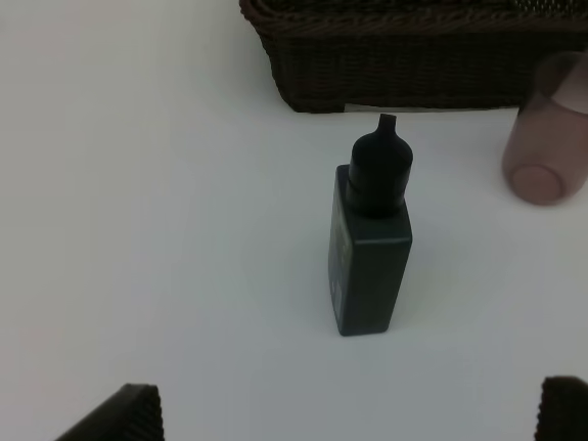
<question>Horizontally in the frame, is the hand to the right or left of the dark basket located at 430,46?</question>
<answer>left</answer>
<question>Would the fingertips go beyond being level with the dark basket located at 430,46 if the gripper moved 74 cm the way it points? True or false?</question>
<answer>true</answer>
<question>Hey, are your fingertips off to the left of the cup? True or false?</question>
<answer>true</answer>
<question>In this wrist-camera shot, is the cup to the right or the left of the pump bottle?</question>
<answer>right</answer>
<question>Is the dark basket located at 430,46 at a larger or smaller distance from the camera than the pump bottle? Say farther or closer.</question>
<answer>farther</answer>
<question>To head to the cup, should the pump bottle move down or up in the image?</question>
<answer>up</answer>
